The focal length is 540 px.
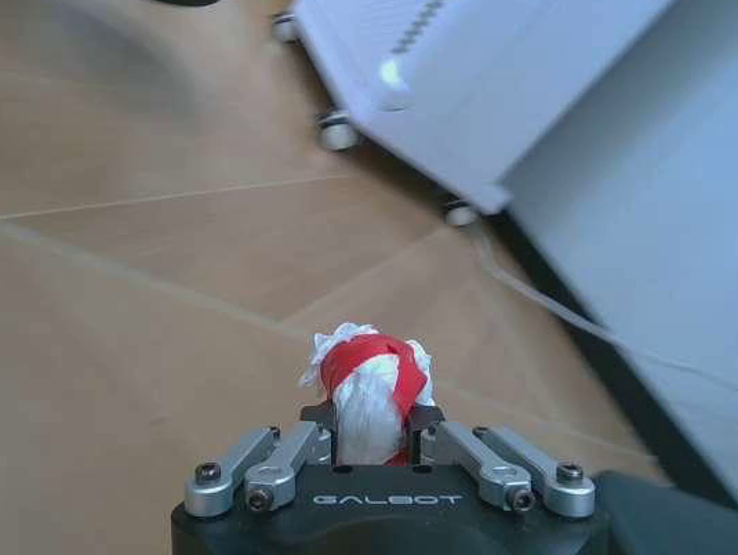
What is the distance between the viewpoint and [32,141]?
1.217ft

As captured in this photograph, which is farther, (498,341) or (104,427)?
(498,341)

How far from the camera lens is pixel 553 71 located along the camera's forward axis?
0.81m

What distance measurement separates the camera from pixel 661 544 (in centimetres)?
36.0

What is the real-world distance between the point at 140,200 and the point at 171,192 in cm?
4.2

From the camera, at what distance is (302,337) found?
1.379ft

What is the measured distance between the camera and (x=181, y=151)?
507 mm

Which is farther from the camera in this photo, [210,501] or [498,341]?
[498,341]

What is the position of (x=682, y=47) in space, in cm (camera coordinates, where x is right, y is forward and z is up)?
(55.2, 98.7, 40.6)

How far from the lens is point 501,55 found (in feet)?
2.54

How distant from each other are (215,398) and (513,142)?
71.1 cm

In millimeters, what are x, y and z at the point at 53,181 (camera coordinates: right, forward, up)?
(-214, 355, 65)

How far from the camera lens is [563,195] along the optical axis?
1.07 metres

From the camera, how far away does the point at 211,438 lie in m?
0.29

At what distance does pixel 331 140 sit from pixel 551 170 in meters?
0.52

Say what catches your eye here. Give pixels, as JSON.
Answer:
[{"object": "crumpled red-and-white wrapper", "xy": [366, 380]}]

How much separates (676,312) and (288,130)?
0.63 meters

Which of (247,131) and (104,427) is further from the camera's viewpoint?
(247,131)
